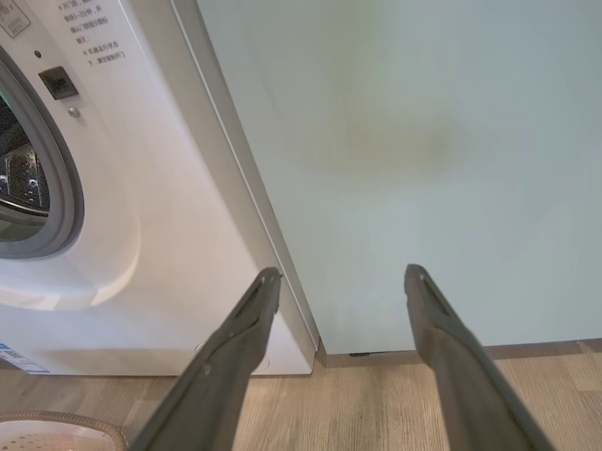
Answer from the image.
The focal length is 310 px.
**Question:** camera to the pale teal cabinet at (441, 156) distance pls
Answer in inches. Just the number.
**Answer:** 8.9

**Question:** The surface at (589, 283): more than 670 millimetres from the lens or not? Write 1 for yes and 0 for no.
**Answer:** 0

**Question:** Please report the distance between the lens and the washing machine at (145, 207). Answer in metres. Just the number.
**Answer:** 0.293

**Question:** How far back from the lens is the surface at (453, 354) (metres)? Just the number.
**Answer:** 0.066

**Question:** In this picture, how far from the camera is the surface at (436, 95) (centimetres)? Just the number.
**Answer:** 19.9

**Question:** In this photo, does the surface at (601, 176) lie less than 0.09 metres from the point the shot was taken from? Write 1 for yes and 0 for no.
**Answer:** 0

